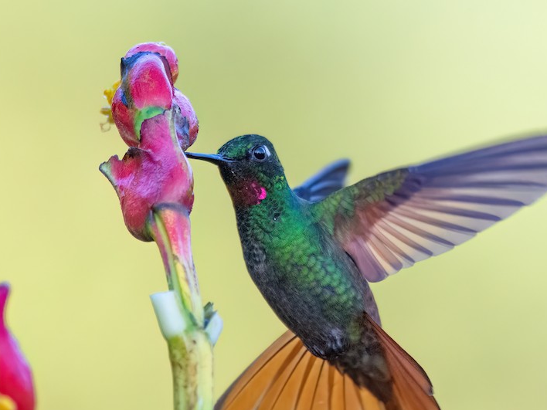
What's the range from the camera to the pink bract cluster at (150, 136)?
~229 mm
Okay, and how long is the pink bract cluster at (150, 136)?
~31 mm
